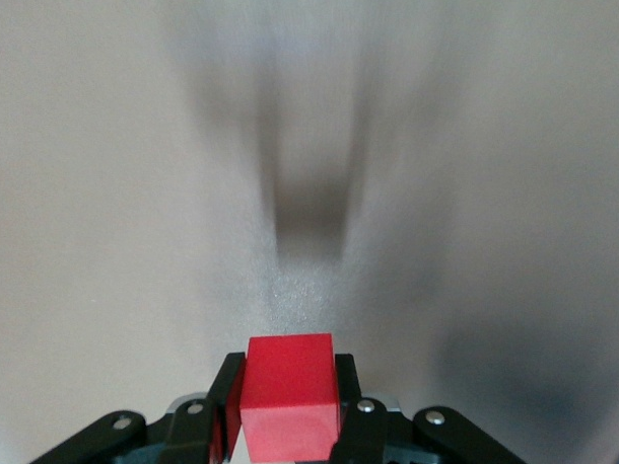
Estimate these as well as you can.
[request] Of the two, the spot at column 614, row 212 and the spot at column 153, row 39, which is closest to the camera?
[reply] spot at column 153, row 39
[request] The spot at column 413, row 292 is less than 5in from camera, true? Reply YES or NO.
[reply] NO
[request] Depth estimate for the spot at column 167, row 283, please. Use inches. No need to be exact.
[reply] 9
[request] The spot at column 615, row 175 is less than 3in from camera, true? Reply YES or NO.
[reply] NO
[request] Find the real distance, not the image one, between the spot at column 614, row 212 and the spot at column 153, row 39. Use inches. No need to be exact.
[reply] 9
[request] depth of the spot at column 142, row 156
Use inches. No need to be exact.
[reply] 7
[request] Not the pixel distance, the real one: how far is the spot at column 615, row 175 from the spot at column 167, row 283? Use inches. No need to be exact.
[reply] 9
